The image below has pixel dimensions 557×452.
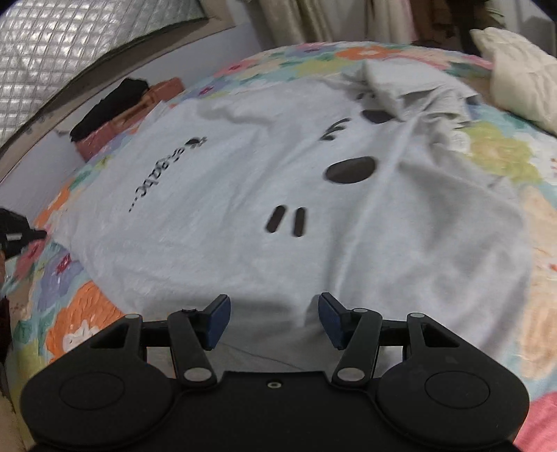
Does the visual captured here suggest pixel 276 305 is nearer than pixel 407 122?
Yes

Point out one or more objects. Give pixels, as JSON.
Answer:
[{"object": "cream pillow", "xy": [522, 73]}]

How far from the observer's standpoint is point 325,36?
1033 mm

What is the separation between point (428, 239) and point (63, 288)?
16.36 inches

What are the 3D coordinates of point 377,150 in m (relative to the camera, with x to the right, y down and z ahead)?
(0.104, -0.095, 0.235)

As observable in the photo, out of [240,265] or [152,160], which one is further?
[152,160]

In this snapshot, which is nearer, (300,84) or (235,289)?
(235,289)

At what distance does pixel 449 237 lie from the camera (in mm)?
156

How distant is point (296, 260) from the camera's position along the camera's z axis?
0.617 feet

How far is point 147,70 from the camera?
2.825 ft

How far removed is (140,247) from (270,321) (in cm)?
18.0

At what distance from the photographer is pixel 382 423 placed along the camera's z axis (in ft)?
0.136

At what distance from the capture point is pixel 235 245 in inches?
8.44

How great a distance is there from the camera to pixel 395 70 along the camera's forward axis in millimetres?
239

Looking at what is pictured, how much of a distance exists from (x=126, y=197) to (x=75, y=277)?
143 mm

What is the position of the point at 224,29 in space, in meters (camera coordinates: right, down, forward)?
(-0.254, -1.124, 0.996)

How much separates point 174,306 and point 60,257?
0.306 m

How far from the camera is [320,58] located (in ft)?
1.766
